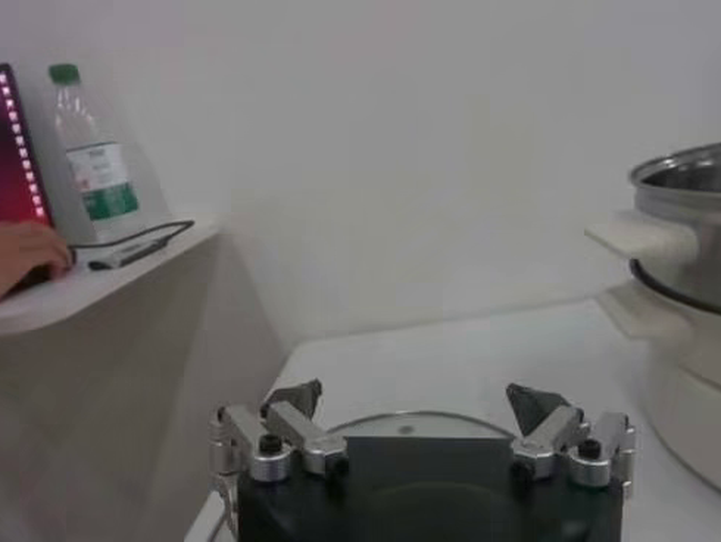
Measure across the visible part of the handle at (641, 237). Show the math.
True size ≈ 7.5 cm
Endpoints: (596, 224), (697, 254)
Size in pixels = √((697 − 596)² + (254 − 224)²) = 105 px
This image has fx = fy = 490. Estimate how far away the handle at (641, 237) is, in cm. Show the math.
Depth = focal length × true size ÷ size in pixels = 490 × 7.5 ÷ 105 = 35.0 cm
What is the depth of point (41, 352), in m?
0.839
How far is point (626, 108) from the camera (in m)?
0.626
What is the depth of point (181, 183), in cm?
71.7
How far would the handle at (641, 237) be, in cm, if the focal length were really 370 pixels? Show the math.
Depth = focal length × true size ÷ size in pixels = 370 × 7.5 ÷ 105 = 26.4 cm
